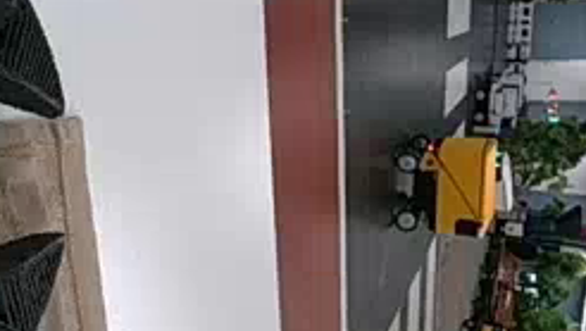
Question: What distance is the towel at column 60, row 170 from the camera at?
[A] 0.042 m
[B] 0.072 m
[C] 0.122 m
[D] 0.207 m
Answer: D

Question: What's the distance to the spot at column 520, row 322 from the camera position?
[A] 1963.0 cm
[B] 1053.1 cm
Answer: B

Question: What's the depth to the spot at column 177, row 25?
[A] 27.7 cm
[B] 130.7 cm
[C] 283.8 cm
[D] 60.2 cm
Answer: A

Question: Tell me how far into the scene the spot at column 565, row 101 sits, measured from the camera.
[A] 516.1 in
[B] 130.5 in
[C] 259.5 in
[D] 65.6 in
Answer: A

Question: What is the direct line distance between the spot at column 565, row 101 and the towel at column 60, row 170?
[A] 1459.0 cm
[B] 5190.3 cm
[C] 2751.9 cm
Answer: A

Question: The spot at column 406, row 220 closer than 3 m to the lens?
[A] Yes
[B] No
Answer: B

